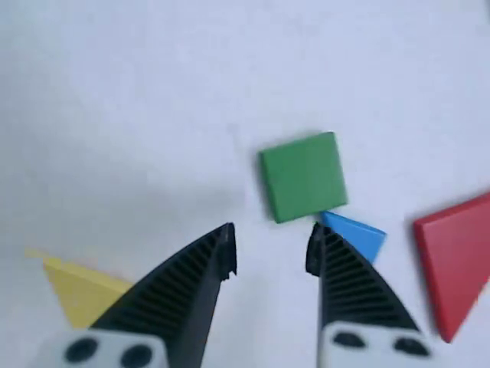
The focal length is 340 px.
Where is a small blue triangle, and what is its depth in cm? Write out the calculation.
Pixel: (366, 238)
Edges: (322, 221), (379, 248)
Size in pixels = √((379 - 322)² + (248 - 221)²) = 63 px
Physical size ≈ 3.2 cm
Depth = focal length × physical size / size in pixels = 340 × 3.2 / 63 = 17.3 cm
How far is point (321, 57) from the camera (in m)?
0.164
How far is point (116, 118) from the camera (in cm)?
15.6
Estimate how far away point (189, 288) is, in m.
0.095
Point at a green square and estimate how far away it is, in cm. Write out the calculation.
Pixel: (302, 170)
Edges: (267, 187), (341, 167)
Size in pixels = √((341 - 267)² + (187 - 167)²) = 77 px
Physical size ≈ 3.6 cm
Depth = focal length × physical size / size in pixels = 340 × 3.6 / 77 = 15.9 cm
